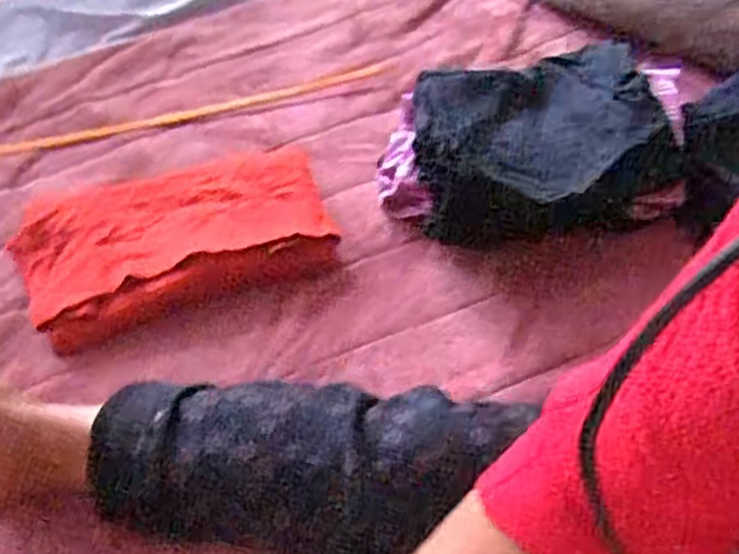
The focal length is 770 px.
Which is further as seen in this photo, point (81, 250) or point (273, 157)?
point (273, 157)

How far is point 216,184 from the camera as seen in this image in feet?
2.748

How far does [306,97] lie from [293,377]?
1.350ft

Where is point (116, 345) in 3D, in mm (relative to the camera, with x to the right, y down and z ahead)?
(-243, 66, 715)

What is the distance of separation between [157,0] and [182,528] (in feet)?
2.625

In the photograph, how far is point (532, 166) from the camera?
0.788 metres

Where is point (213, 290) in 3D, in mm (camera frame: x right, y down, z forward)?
(-151, 13, 732)

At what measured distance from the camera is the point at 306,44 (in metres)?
1.047

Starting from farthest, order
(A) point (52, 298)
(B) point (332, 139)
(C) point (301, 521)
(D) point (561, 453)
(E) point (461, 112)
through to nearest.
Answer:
1. (B) point (332, 139)
2. (E) point (461, 112)
3. (A) point (52, 298)
4. (C) point (301, 521)
5. (D) point (561, 453)

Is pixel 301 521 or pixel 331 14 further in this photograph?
pixel 331 14

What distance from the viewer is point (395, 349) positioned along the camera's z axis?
2.388ft

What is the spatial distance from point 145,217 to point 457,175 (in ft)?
1.086

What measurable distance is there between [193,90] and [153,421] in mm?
535

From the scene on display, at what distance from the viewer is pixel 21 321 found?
0.731 m

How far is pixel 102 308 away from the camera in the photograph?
0.715 metres

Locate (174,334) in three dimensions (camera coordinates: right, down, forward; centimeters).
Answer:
(-18.7, 5.5, 72.1)

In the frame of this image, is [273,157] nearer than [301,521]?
No

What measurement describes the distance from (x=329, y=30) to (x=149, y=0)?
264 mm

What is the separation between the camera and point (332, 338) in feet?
2.429

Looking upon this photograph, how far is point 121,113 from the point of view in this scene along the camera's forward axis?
0.971m

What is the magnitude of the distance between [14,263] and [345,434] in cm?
42.2

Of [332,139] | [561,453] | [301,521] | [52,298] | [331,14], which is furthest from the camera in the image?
[331,14]

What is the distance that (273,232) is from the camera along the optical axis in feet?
2.552
